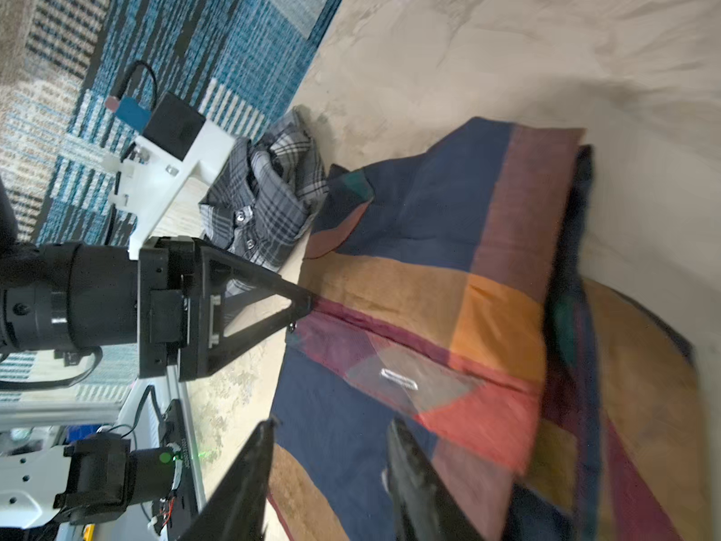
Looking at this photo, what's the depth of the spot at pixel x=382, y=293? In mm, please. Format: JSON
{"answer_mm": 184}

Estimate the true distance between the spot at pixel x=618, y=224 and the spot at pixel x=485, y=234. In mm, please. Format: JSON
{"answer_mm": 83}

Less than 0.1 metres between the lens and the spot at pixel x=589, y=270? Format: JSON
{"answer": false}

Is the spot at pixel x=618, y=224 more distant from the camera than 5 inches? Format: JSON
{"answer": true}

